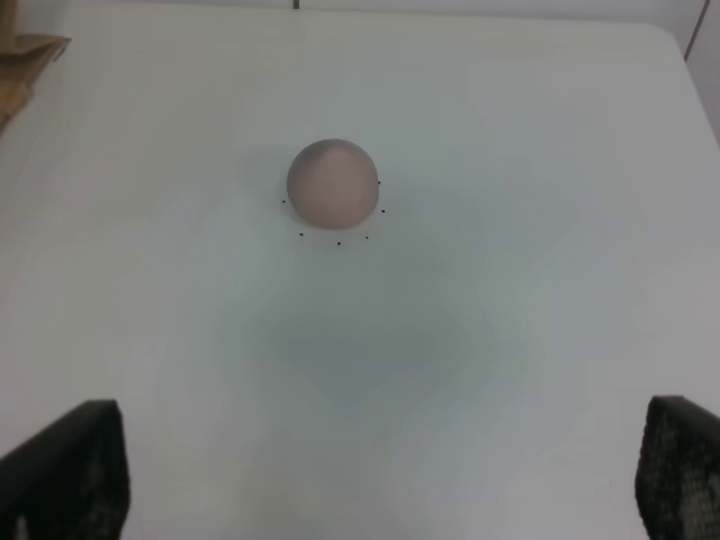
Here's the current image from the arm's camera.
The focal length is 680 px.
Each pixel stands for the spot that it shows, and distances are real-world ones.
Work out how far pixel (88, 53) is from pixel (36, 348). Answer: Estimated: 0.340 m.
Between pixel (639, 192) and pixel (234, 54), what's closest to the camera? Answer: Pixel (639, 192) is closer.
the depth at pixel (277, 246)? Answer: Depth: 0.488 m.
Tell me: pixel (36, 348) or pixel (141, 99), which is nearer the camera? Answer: I'd say pixel (36, 348).
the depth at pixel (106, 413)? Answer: 0.110 m.
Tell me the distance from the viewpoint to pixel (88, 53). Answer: About 0.648 m from the camera.
